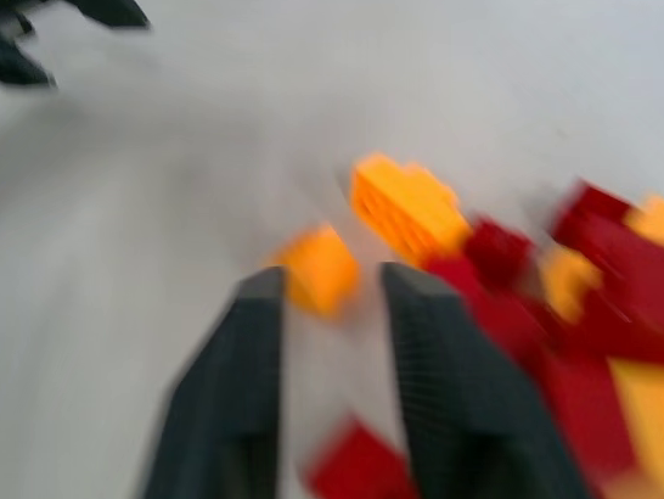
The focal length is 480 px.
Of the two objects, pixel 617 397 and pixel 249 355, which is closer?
pixel 249 355

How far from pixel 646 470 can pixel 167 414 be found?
0.13 metres

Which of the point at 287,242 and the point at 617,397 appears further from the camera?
the point at 287,242

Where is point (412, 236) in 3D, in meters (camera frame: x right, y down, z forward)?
(0.035, -0.006, 0.209)

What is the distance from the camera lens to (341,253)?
20.2 cm

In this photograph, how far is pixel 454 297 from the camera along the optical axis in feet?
0.26

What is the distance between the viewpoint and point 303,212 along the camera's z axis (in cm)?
24.0

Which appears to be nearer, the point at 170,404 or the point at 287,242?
the point at 170,404

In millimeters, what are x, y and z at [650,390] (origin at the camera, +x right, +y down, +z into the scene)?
(94, 41, 145)

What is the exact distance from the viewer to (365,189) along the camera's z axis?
8.71 inches

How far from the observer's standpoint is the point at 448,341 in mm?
69

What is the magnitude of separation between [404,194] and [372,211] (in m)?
0.02

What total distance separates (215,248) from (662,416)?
0.585ft

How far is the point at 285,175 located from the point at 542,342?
0.15 m

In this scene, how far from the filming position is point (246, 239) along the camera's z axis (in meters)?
0.23

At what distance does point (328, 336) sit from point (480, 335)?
0.13 meters

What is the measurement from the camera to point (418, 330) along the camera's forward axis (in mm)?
77

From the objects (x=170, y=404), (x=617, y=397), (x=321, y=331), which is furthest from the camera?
(x=321, y=331)

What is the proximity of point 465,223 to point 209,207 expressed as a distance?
0.407ft

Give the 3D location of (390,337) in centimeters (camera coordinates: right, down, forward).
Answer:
(1.1, 1.7, 9.2)

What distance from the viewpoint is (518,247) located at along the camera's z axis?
0.20 meters

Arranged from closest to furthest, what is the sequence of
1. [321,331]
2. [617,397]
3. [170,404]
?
1. [170,404]
2. [617,397]
3. [321,331]

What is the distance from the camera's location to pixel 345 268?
202 millimetres
